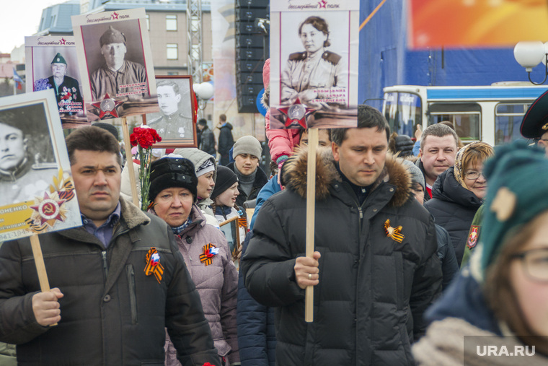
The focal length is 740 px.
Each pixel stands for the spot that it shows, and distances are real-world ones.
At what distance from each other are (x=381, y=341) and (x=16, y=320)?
160cm

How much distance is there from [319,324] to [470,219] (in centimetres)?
201

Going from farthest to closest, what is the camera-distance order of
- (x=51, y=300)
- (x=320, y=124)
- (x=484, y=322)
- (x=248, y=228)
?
(x=248, y=228)
(x=320, y=124)
(x=51, y=300)
(x=484, y=322)

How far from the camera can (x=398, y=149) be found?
872cm

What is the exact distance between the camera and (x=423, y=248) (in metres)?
3.59

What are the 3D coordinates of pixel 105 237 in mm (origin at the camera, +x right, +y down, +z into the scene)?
(-775, 249, 3396)

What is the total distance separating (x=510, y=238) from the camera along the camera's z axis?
1360 millimetres

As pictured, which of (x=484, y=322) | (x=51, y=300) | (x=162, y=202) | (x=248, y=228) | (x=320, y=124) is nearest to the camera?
(x=484, y=322)

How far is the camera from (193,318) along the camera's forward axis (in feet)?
11.5

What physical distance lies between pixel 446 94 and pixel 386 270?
13.7m

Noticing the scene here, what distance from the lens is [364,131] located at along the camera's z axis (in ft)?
12.0

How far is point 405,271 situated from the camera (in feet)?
11.5

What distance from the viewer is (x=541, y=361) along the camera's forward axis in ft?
4.61

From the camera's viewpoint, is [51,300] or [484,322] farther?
[51,300]

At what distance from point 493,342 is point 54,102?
243cm

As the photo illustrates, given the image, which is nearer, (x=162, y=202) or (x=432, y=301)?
(x=432, y=301)

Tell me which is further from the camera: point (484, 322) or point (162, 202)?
point (162, 202)

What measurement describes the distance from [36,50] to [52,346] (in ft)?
8.93

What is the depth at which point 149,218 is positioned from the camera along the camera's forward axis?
3.50 meters

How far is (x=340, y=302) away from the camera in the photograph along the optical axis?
136 inches

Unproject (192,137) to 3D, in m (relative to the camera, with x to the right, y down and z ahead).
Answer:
(-0.67, -0.38, 6.11)

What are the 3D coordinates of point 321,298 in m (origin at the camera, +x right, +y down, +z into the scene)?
(0.23, 0.54, 3.47)

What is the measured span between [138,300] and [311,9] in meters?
1.63
